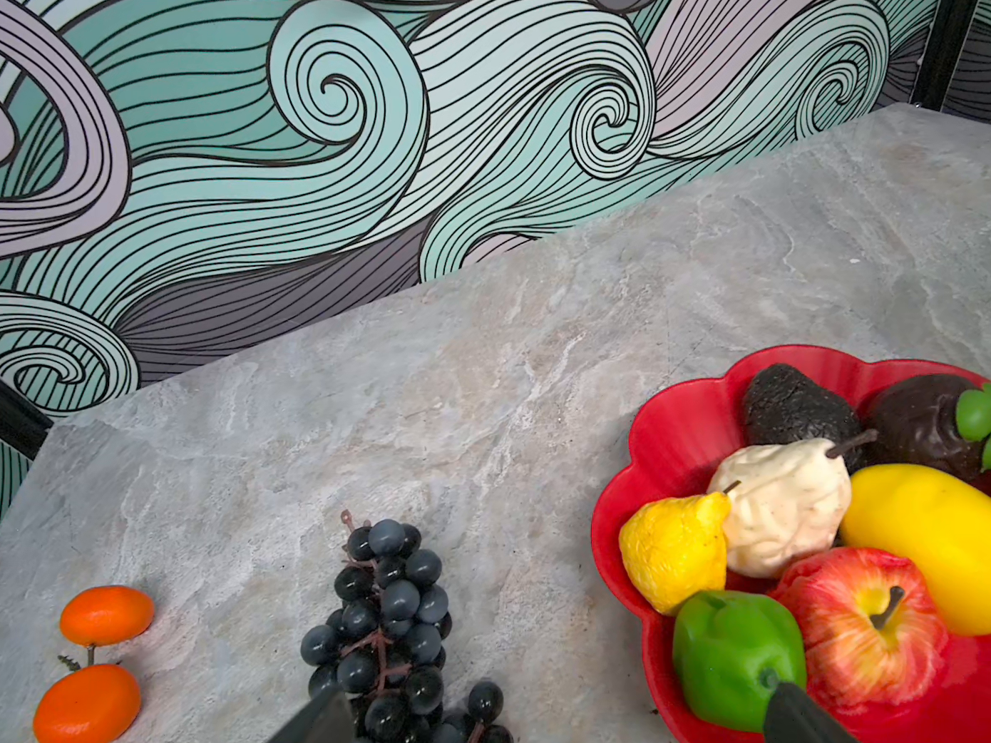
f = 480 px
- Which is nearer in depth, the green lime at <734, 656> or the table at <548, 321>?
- the green lime
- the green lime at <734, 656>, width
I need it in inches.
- about 1.9 inches
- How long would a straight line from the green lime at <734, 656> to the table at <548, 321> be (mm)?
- about 354 millimetres
